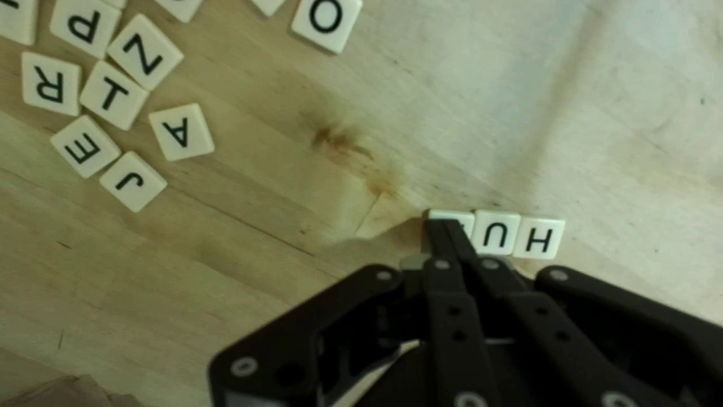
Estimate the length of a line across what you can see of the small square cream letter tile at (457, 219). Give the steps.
Actual size ~ 1.7 cm
Opposite edges: (435, 209), (473, 227)
Apparent size = sqrt((473 - 435)**2 + (227 - 209)**2) = 42 px
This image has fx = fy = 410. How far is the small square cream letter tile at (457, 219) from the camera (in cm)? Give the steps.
Distance = focal length * actual size / apparent size = 410 * 1.7 / 42 = 16.6 cm
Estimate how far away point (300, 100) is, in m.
0.15
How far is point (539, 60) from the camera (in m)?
0.15
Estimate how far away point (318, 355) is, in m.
0.09
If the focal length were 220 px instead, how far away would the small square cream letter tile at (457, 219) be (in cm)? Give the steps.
Distance = focal length * actual size / apparent size = 220 * 1.7 / 42 = 8.9 cm
